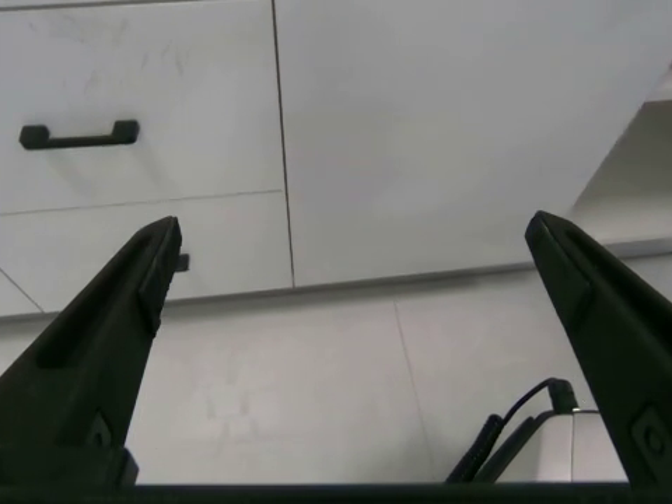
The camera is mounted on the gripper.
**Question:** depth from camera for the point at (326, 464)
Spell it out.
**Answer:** Sixty-four centimetres

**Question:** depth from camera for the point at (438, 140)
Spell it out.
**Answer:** Forty-nine centimetres

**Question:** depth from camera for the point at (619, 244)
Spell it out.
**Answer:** Eighty-five centimetres

